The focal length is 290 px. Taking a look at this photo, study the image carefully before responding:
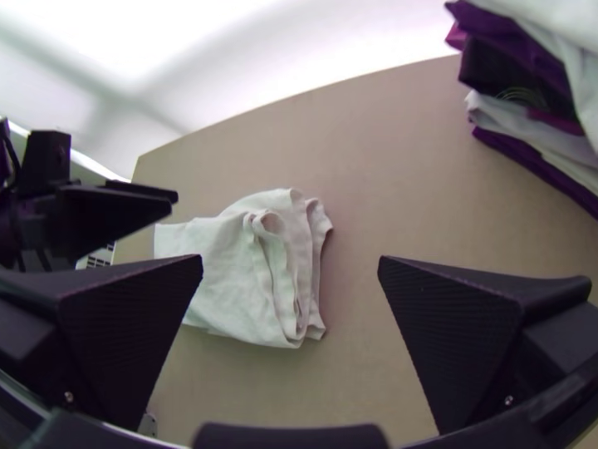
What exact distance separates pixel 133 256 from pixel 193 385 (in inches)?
14.55

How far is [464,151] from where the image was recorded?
0.934 feet

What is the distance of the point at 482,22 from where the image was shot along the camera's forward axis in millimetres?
141

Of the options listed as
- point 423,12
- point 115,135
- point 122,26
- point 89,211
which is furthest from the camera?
point 115,135

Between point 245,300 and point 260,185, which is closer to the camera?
point 245,300

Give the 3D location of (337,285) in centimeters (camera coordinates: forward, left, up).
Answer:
(33.5, -4.6, -7.3)

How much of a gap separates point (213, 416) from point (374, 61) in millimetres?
661

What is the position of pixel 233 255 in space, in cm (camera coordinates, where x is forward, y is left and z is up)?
(35.2, 8.1, -4.0)

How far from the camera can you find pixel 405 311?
0.292 feet

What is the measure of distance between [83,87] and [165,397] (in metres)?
0.752

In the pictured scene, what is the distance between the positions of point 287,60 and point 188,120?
0.348 meters

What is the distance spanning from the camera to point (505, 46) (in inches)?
5.69

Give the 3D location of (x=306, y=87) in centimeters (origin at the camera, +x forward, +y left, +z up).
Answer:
(52.2, -1.7, 27.1)

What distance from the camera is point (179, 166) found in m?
0.600

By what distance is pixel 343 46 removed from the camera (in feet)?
1.360

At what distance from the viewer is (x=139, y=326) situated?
0.214 feet

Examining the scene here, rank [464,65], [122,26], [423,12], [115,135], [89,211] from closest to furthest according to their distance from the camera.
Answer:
[89,211] → [464,65] → [423,12] → [122,26] → [115,135]

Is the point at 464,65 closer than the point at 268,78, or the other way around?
the point at 464,65

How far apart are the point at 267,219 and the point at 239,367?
0.755 feet

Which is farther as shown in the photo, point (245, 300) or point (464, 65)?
point (245, 300)

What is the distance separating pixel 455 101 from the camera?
11.83 inches

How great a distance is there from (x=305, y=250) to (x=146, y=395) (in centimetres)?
26.7

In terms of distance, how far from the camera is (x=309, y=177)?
397 mm
